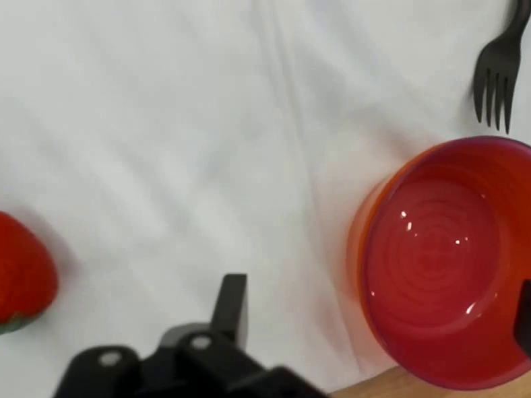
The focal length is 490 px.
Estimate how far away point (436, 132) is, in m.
0.27
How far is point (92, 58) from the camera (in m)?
0.23
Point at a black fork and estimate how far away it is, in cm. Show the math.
Position in the image: (496, 69)
Endpoints: (478, 58), (518, 66)
Size in pixels = √((518 − 478)² + (66 − 58)²) = 41 px
Real size ≈ 2.3 cm
Depth = focal length × real size ÷ size in pixels = 490 × 2.3 ÷ 41 = 27.5 cm
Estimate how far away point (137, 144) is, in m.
0.24
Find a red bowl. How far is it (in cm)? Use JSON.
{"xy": [475, 226], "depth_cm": 28.5}
